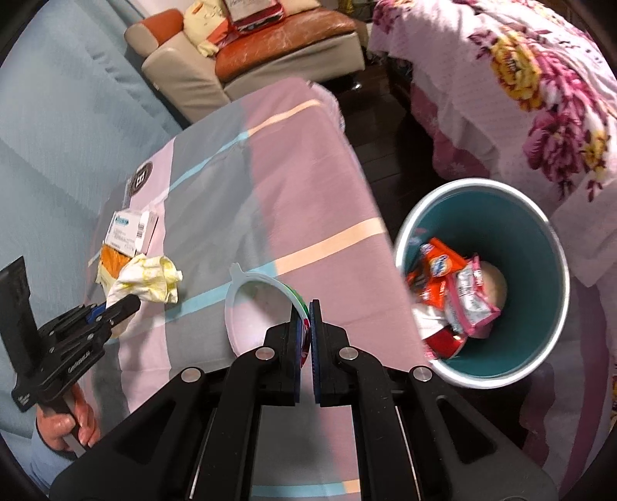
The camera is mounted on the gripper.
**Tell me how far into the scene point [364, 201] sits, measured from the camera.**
8.1 in

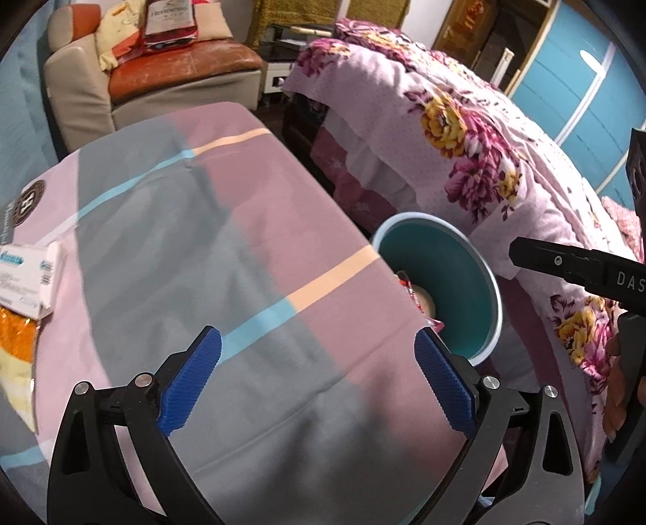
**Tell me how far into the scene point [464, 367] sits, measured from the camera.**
2.9 in

